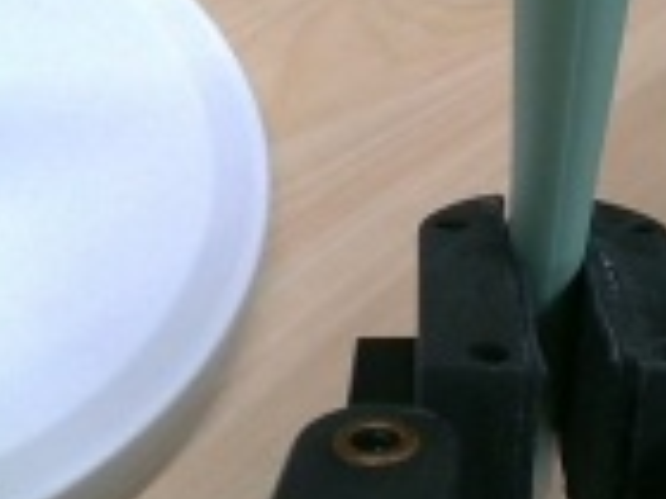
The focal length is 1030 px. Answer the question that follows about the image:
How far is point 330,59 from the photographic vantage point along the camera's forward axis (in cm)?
29.4

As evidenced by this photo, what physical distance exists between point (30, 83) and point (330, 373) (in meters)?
0.096

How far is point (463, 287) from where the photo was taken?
9.3 cm

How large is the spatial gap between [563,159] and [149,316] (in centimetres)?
14.0

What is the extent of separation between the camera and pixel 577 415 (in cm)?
9.5

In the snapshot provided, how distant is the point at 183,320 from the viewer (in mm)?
214

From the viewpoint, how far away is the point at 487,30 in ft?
1.056

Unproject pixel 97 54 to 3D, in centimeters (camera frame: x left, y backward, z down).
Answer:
(5.5, -25.7, -4.6)

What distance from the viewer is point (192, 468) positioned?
206mm

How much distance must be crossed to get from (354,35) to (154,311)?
0.407 ft

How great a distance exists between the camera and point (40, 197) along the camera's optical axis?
227mm

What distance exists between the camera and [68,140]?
238 millimetres

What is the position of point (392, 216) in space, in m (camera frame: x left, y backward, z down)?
(-0.016, -0.262, -0.008)

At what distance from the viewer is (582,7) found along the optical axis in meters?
0.077

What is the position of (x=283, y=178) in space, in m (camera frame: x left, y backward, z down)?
(0.011, -0.261, -0.018)

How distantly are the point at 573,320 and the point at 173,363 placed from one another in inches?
4.81
